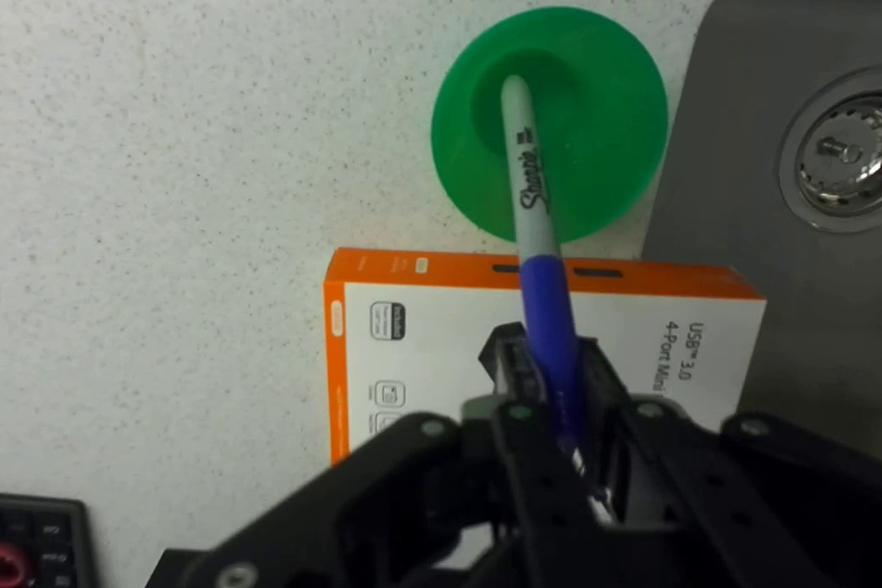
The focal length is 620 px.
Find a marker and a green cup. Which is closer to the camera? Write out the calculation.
Marker: at (543, 277), depth ≈ 17.0 cm
Green cup: at (585, 64), depth ≈ 20.0 cm
Comparison: 17.0 < 20.0
Closer to the camera: marker
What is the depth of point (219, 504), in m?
0.398
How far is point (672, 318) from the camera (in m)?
0.283
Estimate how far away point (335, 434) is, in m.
0.313
